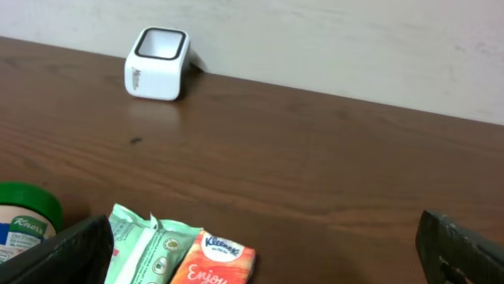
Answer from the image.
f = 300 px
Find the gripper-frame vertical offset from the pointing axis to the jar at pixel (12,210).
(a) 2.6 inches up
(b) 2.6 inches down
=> (b)
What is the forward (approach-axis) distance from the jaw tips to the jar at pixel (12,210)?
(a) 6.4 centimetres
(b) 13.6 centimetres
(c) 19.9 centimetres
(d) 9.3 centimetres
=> (d)
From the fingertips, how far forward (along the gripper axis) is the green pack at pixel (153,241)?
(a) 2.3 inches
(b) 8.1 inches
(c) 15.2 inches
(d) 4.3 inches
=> (d)
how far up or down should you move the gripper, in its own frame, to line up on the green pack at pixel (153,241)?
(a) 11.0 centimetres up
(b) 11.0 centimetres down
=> (b)
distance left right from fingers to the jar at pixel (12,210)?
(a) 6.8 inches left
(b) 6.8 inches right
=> (a)
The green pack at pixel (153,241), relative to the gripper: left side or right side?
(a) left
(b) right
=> (a)
